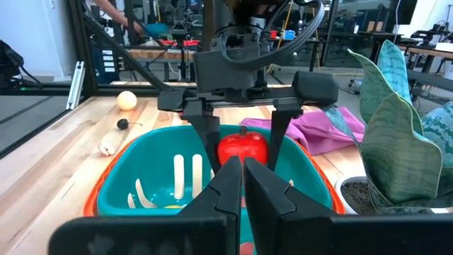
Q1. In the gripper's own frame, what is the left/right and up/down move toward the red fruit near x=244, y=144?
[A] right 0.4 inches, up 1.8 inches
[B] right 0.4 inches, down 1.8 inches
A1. B

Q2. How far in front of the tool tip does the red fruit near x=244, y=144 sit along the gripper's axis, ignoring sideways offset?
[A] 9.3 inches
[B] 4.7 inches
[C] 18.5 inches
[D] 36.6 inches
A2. B

